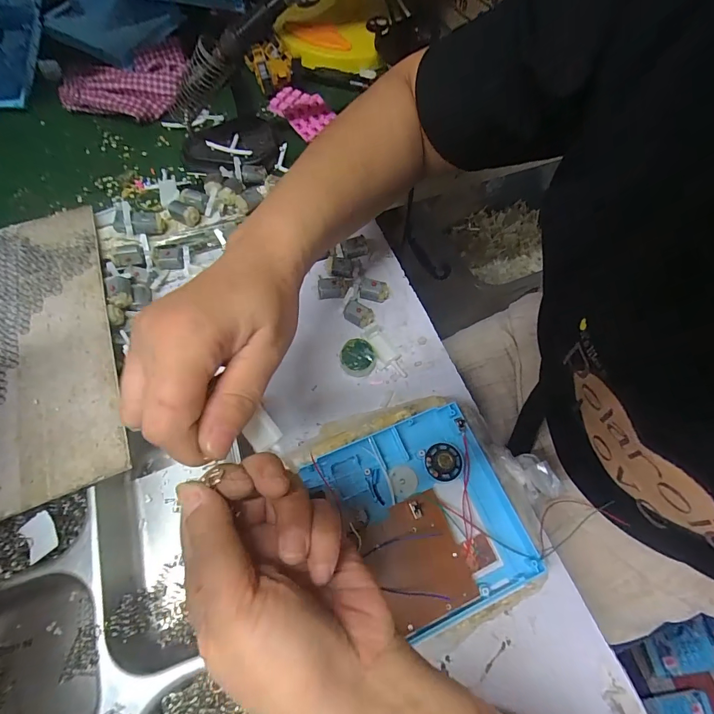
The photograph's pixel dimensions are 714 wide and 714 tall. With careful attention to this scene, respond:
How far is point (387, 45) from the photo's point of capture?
0.551 m

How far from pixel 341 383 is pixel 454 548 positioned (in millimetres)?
165

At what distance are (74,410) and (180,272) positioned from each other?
171 millimetres

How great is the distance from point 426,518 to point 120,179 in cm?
48.7

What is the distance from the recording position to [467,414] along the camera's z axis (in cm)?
31.1

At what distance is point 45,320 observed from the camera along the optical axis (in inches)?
13.16

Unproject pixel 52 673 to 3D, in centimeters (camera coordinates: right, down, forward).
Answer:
(-20.9, 21.7, 26.0)

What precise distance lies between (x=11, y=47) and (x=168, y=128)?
0.756ft

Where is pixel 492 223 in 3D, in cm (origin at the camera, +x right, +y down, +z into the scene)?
(37.6, -36.9, 104.7)

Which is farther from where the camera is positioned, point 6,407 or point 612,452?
point 6,407

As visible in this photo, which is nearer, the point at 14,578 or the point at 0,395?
the point at 14,578

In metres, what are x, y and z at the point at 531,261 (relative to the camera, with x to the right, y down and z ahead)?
(0.467, -0.254, 1.010)

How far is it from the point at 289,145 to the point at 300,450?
36.2cm

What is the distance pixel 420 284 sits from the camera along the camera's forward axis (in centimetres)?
84.5

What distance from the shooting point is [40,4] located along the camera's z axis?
1.783ft

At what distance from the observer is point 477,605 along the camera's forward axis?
0.251 m

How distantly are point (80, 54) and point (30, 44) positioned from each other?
59 mm

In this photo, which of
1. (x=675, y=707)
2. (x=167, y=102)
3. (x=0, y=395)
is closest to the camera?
(x=0, y=395)

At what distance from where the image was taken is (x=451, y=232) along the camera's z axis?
103.8 centimetres

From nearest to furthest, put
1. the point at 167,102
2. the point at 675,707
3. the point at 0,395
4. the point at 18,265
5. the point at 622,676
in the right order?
the point at 622,676 < the point at 0,395 < the point at 18,265 < the point at 167,102 < the point at 675,707

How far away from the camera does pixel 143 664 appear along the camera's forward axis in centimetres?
24.0

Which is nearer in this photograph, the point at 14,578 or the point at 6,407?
the point at 14,578

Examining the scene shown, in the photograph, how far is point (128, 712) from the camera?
0.737 ft
